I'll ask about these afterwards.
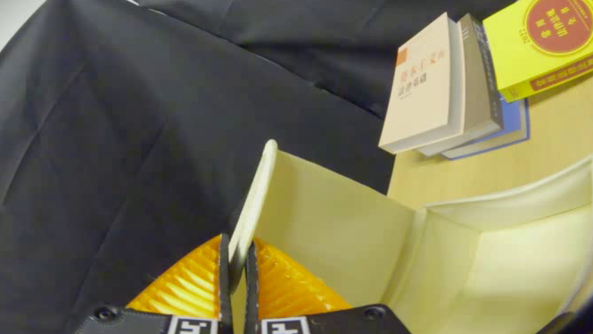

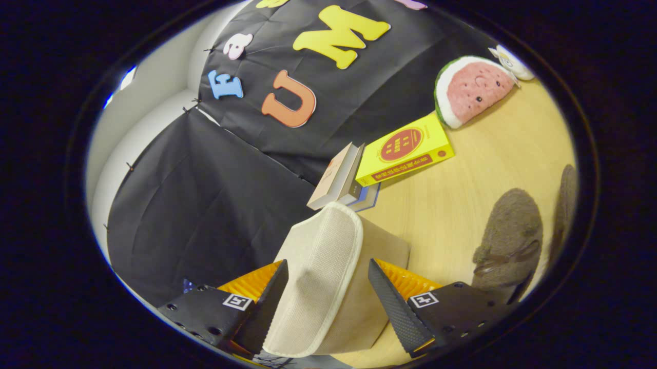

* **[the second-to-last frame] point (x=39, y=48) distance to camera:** 73.5 cm
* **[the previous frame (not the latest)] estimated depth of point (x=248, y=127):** 92.9 cm
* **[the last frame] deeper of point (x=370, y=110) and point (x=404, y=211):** Point (x=370, y=110)
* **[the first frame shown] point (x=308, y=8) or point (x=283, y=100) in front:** Point (x=308, y=8)
